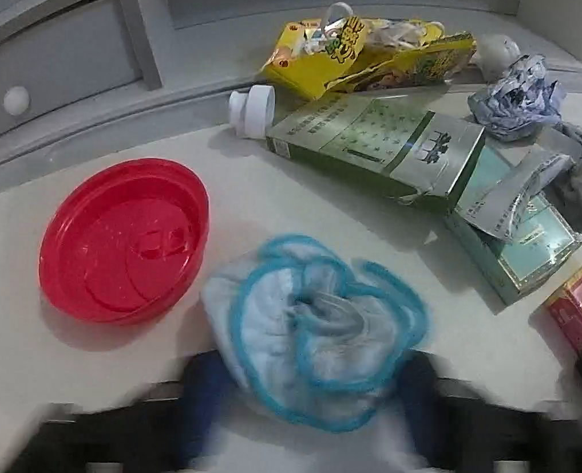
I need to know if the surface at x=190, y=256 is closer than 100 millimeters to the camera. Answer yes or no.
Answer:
No.
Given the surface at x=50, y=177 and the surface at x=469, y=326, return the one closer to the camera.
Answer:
surface at x=469, y=326
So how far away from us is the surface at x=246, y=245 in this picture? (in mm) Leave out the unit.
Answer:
155
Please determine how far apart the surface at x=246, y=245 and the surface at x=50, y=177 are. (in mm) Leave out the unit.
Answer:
159
